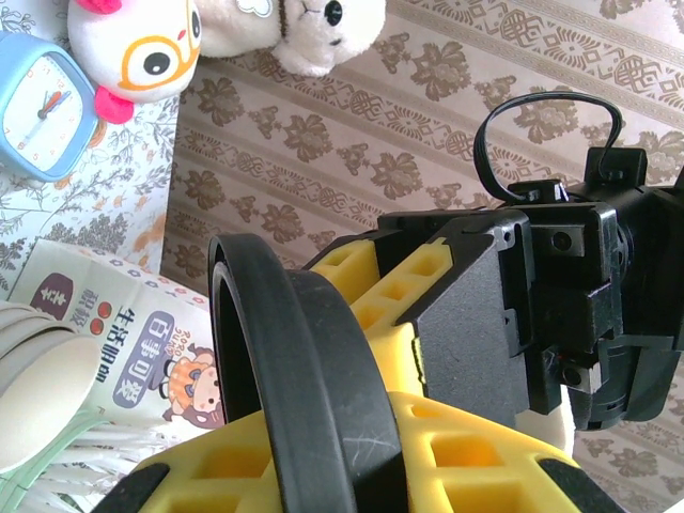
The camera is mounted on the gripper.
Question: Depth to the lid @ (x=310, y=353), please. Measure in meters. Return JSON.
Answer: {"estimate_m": 0.065}

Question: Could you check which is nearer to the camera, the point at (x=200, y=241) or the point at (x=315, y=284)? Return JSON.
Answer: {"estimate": "point at (x=315, y=284)"}

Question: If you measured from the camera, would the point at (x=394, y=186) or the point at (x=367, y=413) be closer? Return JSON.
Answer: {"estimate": "point at (x=367, y=413)"}

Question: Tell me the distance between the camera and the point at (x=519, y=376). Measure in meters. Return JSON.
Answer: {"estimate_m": 0.128}

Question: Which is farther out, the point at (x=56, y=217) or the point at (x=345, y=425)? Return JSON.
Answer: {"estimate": "point at (x=56, y=217)"}

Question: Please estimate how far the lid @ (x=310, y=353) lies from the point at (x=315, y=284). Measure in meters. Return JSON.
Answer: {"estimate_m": 0.017}

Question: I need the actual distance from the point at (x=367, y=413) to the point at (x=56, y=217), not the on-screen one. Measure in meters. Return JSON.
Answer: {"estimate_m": 0.459}

